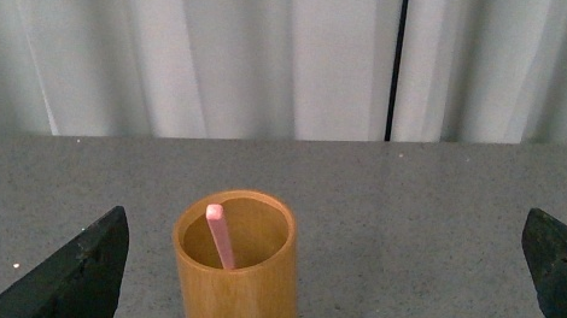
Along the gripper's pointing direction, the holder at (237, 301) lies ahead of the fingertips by five inches.
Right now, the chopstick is six inches from the gripper tips.
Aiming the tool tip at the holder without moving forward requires one inch to the left and seven inches down.
